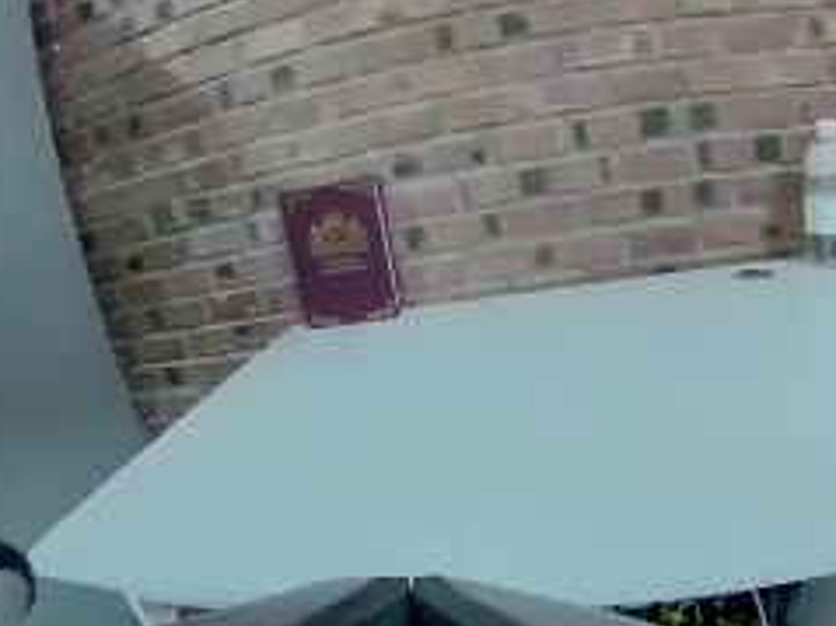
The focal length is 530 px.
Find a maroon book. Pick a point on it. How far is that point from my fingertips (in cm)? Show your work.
Where the fingertips would meet: at (387, 569), depth ≈ 10.7 cm
Maroon book: at (337, 253), depth ≈ 80.4 cm
Ahead = object depth - fingertip depth = 80.4 - 10.7 = 69.7 cm
Right of the fingertips ≈ -12.0 cm
Down from the fingertips ≈ -15.5 cm
Straight-line distance = √(ahead² + right² + down²) = √(69.7² + (-12.0)² + (-15.5)²) = 72.4 cm
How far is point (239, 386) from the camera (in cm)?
65.7
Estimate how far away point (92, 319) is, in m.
0.871
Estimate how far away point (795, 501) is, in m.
0.275
